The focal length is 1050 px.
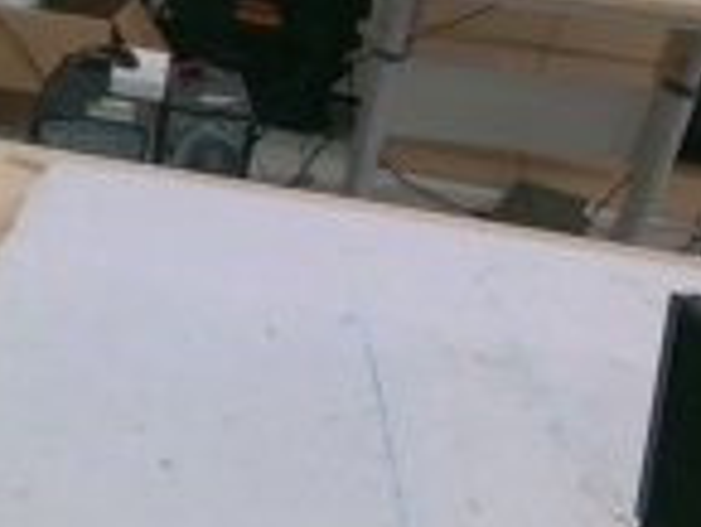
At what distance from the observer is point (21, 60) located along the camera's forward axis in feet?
7.928

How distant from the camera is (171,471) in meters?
0.258

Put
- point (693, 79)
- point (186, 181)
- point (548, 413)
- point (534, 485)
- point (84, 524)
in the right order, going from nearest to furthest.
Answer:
point (84, 524)
point (534, 485)
point (548, 413)
point (186, 181)
point (693, 79)

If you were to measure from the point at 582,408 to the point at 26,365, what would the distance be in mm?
172

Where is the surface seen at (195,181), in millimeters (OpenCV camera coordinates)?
(-70, -37, 467)

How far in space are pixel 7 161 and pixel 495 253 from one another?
0.720 ft

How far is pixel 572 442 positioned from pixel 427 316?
79mm

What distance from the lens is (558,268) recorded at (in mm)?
458

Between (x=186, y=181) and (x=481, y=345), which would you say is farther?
(x=186, y=181)

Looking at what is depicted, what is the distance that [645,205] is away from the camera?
2216mm

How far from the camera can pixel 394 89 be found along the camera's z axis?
6.342 ft

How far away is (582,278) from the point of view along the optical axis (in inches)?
17.80

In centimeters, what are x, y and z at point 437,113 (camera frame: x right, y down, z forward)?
(15.1, -27.7, 201.7)

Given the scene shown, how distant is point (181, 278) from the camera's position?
36.5cm

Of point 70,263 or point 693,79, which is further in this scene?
point 693,79

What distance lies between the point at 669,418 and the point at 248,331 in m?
0.240

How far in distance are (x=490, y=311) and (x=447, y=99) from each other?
5.412ft

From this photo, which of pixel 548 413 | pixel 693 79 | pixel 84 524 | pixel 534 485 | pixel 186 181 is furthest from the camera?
pixel 693 79

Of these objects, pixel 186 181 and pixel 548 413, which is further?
pixel 186 181

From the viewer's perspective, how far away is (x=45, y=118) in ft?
5.064

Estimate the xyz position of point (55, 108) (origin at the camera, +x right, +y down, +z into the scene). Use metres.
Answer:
(-0.453, -0.239, 1.565)

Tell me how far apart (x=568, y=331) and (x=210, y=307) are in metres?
0.133

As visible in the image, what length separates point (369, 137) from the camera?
1956 mm
